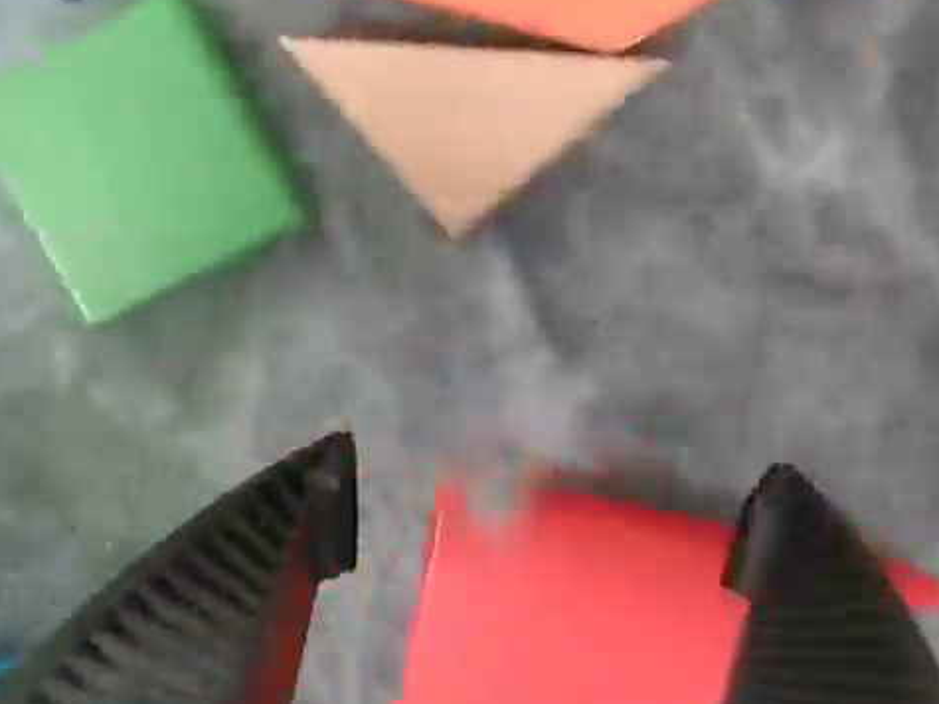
Prompt: Let's figure out how wide the block @ [129, 147] is. Roughly is fine.
Response: 35 millimeters.

Prompt: Say the depth of the red triangle @ [576, 627]. Roughly is fine.
Response: 134 millimeters.

Prompt: Find the depth of the block @ [129, 147]. Roughly is fine.
Response: 118 millimeters.

